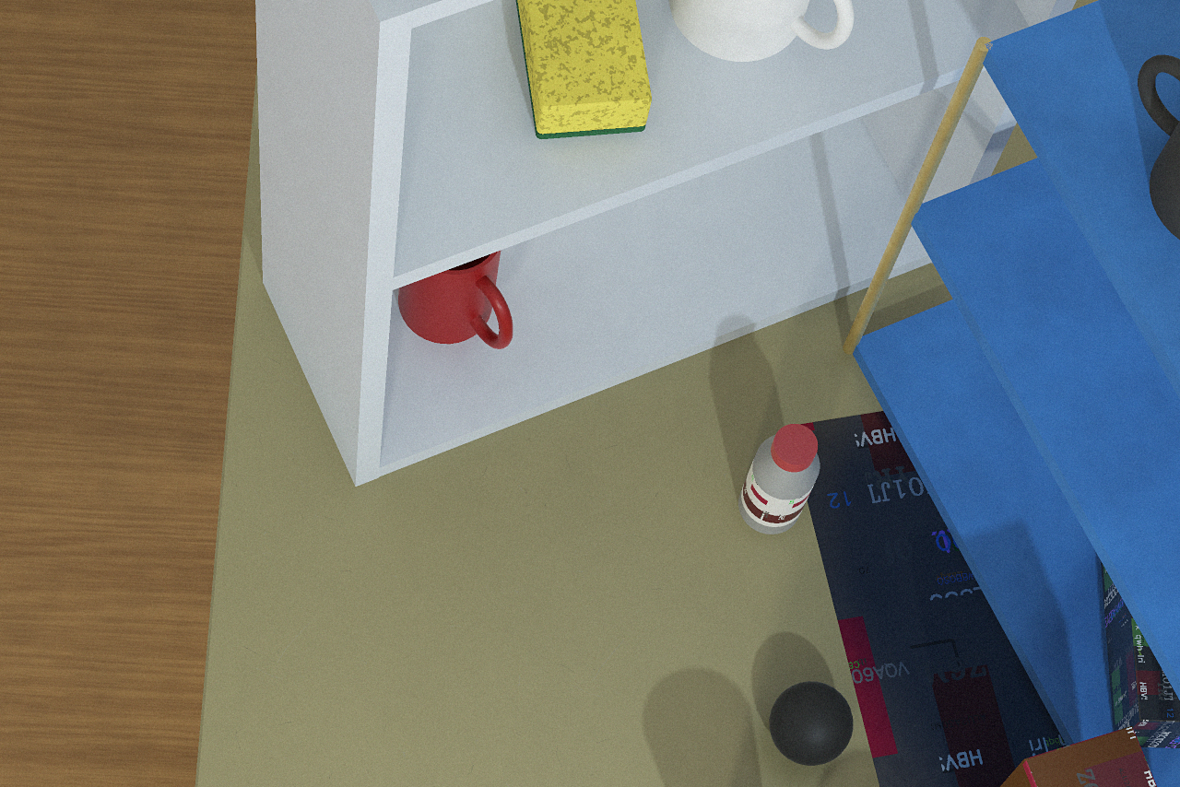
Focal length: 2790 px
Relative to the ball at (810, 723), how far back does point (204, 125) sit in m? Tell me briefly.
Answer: by 1.25 metres
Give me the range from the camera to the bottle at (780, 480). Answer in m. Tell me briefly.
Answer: 1.89 metres, roughly.
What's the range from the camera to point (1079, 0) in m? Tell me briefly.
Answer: That's 2.17 metres.
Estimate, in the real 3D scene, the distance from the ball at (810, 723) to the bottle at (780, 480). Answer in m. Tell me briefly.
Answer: I get 0.16 metres.
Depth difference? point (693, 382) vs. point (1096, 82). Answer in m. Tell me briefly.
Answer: Something like 0.38 metres.
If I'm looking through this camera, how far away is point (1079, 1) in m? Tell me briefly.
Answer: Around 2.17 metres.
